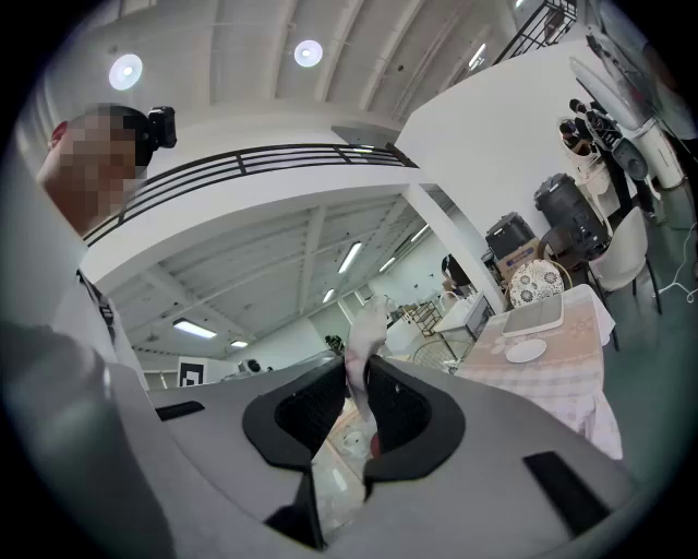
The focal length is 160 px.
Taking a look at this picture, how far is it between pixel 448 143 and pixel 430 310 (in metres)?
3.674

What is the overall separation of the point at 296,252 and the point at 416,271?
402.1 centimetres

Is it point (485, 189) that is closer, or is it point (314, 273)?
point (485, 189)

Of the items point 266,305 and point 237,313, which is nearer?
point 237,313

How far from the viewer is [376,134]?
14.291 ft

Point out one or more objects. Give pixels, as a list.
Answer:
- plate (526, 351)

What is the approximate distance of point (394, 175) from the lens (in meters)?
2.162

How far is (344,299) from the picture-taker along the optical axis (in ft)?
17.250

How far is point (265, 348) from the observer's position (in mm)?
4283

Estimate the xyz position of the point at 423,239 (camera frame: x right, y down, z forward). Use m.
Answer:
(2.296, -1.257, 5.159)

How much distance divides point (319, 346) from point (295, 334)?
827 millimetres

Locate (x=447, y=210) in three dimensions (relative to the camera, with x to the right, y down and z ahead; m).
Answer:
(3.054, -2.210, 4.764)

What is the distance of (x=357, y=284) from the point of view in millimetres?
5471

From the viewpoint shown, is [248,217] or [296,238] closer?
[248,217]

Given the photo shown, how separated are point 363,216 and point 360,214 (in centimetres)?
13.2

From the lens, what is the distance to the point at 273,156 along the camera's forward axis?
5.628ft

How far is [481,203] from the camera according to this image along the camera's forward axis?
223.5cm

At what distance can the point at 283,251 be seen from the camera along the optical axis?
232.4cm
